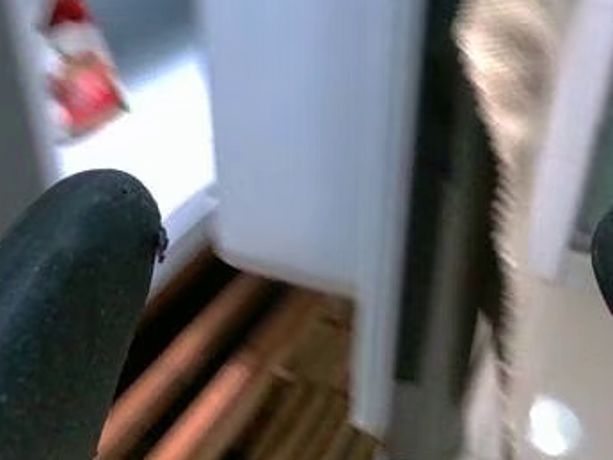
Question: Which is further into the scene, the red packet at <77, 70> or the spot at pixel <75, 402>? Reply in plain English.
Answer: Between the red packet at <77, 70> and the spot at pixel <75, 402>, the object deeper in the scene is the red packet at <77, 70>.

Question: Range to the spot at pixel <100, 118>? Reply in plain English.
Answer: The distance from the camera to the spot at pixel <100, 118> is 43.6 centimeters.

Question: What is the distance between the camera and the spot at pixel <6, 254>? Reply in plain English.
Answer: The scene depth at the spot at pixel <6, 254> is 7.2 centimeters.

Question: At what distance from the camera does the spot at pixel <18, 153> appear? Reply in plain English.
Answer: From the viewpoint of this photo, the spot at pixel <18, 153> is 27.0 centimeters away.

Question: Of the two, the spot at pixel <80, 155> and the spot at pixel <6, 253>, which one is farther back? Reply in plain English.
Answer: Of the spot at pixel <80, 155> and the spot at pixel <6, 253>, the camera is farther from the spot at pixel <80, 155>.

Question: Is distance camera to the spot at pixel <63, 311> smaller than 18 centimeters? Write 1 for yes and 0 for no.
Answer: 1

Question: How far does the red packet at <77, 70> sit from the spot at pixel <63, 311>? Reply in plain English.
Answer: The distance from the spot at pixel <63, 311> to the red packet at <77, 70> is 37.5 centimeters.

